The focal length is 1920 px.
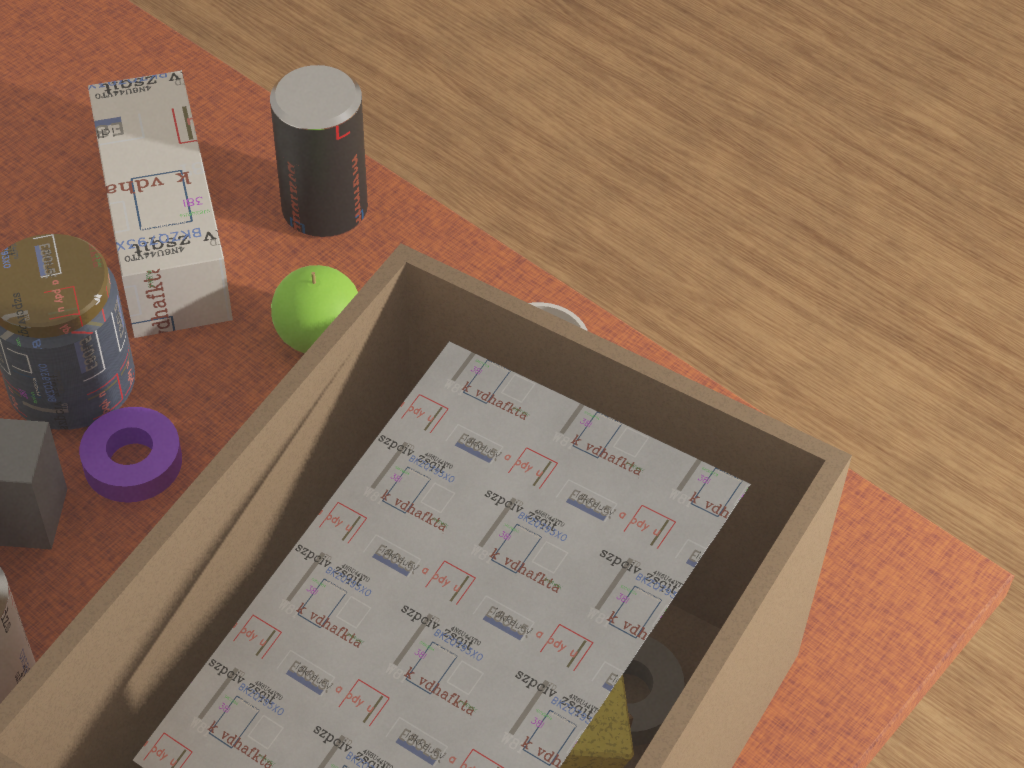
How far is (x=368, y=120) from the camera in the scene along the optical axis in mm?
2620

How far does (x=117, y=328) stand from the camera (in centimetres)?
130.6

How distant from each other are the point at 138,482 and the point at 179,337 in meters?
0.144

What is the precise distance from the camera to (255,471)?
3.585 feet

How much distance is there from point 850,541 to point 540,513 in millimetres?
333

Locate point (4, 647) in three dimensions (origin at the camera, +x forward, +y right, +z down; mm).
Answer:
(1147, -303, 157)

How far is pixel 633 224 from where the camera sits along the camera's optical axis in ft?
8.238

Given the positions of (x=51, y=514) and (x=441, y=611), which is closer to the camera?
(x=441, y=611)

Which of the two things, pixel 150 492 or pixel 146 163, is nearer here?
pixel 150 492

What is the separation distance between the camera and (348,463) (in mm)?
1213

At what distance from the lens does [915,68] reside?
2706 mm

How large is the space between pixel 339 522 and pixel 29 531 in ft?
0.951

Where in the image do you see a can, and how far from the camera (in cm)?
(320, 150), 138.5 cm

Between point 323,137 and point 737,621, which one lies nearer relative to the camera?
point 737,621

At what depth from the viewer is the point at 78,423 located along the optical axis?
1336 mm

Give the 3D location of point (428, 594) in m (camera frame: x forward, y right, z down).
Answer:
(1.041, -0.045, 0.114)

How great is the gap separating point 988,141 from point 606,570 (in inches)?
69.37

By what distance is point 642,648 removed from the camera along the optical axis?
1.222 metres
